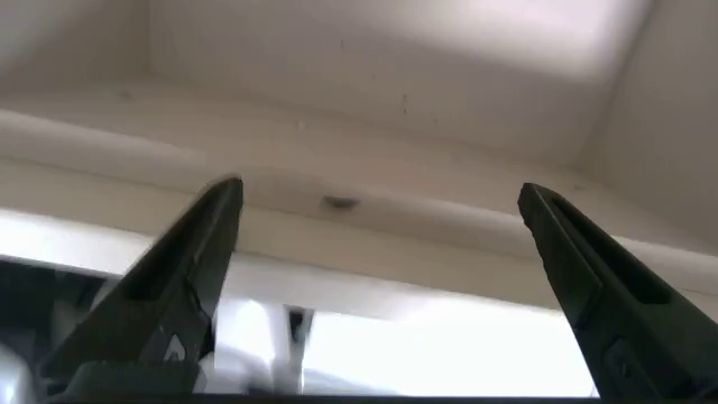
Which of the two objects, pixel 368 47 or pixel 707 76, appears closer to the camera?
pixel 707 76

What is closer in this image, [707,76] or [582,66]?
[707,76]

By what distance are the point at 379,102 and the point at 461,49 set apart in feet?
0.227

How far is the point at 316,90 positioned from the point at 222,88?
6.9 centimetres

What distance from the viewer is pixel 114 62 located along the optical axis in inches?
8.92

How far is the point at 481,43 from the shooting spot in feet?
0.854

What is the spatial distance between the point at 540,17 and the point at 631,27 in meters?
0.058

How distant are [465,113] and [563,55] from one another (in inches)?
3.10

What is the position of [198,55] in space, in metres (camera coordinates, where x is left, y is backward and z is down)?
(0.115, -0.263, -0.106)

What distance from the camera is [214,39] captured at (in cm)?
25.9

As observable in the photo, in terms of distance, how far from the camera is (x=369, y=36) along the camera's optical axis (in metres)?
0.259

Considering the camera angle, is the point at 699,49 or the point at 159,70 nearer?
the point at 699,49

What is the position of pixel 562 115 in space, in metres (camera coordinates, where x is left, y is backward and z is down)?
(-0.158, -0.278, -0.066)

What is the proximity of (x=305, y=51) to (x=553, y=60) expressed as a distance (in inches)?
7.08

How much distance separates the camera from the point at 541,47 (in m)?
0.260

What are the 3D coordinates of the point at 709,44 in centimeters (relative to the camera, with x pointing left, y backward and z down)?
(-18.1, -18.6, -8.1)

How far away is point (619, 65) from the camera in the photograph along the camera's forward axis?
251 mm

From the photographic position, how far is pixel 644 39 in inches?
9.11

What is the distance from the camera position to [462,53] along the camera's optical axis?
0.864 ft

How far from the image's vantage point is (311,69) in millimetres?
268

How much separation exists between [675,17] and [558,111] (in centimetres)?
8.4
